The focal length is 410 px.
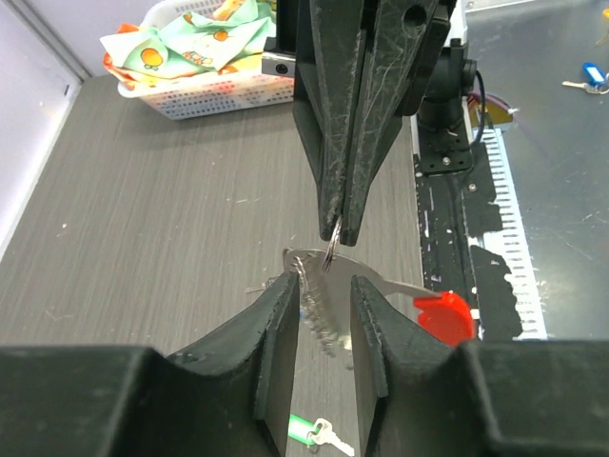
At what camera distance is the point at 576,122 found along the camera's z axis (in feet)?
1.814

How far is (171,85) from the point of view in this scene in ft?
2.251

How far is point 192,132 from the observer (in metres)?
0.759

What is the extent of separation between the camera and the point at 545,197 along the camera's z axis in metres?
0.512

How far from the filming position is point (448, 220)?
535 millimetres

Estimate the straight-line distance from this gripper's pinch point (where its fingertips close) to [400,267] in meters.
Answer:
0.392

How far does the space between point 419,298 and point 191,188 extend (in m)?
0.570

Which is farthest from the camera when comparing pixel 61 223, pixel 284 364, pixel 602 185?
pixel 61 223

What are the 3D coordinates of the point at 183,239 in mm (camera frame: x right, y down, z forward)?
(-185, 17, 643)

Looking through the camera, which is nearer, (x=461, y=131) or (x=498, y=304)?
(x=498, y=304)

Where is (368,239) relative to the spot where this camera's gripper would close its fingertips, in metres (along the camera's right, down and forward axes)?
(0.081, -0.004, 0.405)

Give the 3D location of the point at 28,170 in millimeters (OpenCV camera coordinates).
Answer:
(-532, -111, 821)

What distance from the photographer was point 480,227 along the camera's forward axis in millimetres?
516

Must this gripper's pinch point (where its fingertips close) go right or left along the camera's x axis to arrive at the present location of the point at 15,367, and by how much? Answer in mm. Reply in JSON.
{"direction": "left", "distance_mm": 31}

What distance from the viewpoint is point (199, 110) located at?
750 mm

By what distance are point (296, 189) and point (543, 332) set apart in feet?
1.246

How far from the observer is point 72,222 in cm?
72.9

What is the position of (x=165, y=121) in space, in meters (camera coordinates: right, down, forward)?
(-0.263, -0.203, 0.796)

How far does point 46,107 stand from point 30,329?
19.35 inches

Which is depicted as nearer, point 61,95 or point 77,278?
point 77,278

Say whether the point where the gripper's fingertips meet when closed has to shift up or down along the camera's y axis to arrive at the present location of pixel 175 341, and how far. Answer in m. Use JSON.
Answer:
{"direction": "down", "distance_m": 0.132}

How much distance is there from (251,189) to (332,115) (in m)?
0.521

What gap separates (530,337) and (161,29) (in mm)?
816

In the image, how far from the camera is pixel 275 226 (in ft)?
1.993

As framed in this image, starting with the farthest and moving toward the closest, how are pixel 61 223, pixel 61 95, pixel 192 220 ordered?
pixel 61 95 → pixel 61 223 → pixel 192 220

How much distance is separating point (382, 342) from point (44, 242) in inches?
30.98

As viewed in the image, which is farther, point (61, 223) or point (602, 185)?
point (61, 223)
